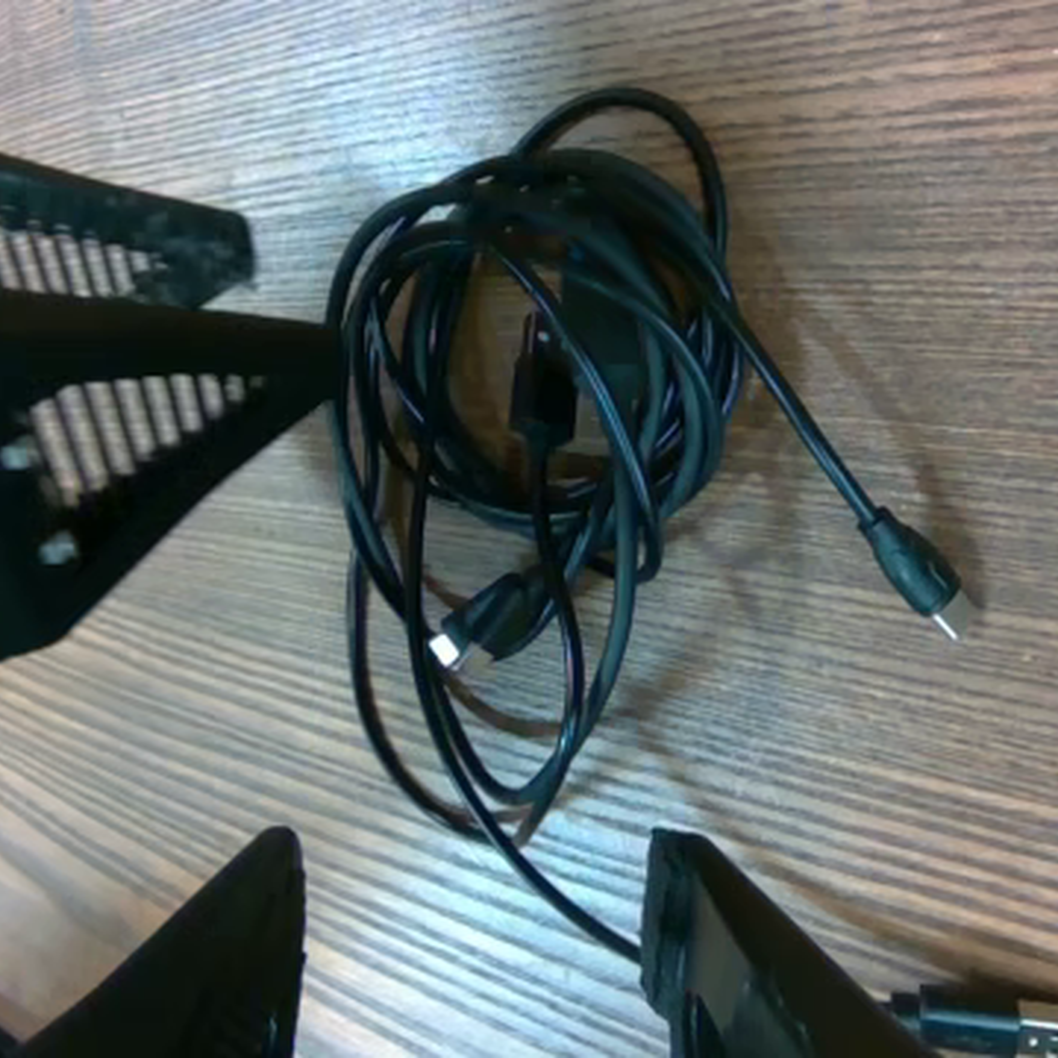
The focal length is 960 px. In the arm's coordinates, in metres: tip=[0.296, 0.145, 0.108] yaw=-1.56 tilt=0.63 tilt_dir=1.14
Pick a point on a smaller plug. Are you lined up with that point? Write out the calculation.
Smaller plug: at (912, 559)
Spot straight below the gripper: (813, 613)
Error right in the picture: about 0.020 m
Error up in the picture: about 0.015 m
Picture right, in the arm's axes = (cos(yaw), sin(yaw)) = (cos(-1.56), sin(-1.56)) = (0.011, -1.000)
Picture up, in the arm's axes = (-sin(yaw), cos(yaw)) = (1.000, 0.011)
Move = error right * picture right + error up * picture up = 0.020 * (0.011, -1.000) + 0.015 * (1.000, 0.011) = (0.015, -0.020) m
Target = tip + move = (0.296, 0.145) + (0.015, -0.020) = (0.311, 0.125) m
Distance to move = sqrt(0.015^2 + (-0.020)^2) = 0.025 m
Lined up (within 0.02 m)? 0.025 >= 0.02, so no
